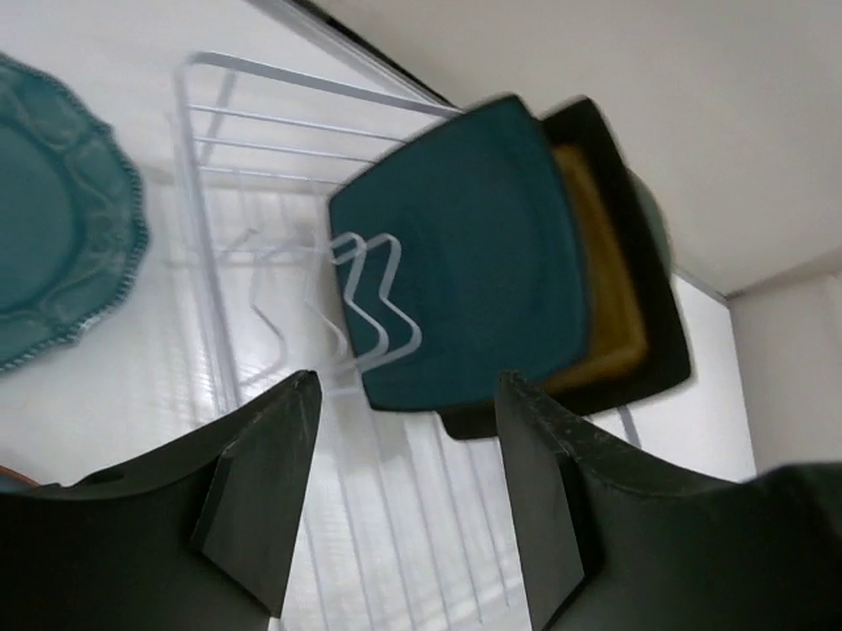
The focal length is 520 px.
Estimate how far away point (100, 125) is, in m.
0.32
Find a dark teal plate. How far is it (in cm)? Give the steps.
Location: (471, 197)
Edge pixels: (433, 129), (489, 399)
Size in pixels = √((489 - 433)² + (399 - 129)²) = 276 px
Physical size ≈ 17.8 cm
Depth = focal length × physical size / size in pixels = 520 × 17.8 / 276 = 33.5 cm
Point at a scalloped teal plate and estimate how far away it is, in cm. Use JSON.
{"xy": [74, 235], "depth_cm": 30.6}
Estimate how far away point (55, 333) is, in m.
0.28
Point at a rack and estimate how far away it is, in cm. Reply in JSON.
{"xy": [404, 546], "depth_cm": 38.7}
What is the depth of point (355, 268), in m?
0.38
